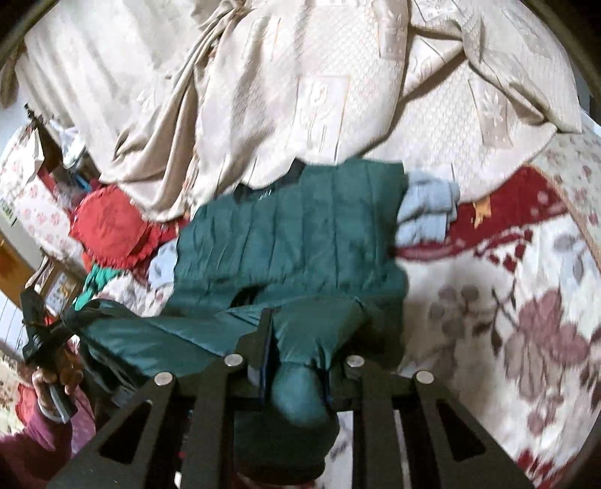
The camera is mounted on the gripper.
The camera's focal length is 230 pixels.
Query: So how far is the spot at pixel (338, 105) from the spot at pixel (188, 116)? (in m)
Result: about 0.374 meters
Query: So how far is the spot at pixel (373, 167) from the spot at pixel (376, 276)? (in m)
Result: about 0.158 meters
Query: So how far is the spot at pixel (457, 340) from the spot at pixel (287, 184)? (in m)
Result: about 0.373 meters
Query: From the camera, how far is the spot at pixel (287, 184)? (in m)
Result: about 0.420 meters
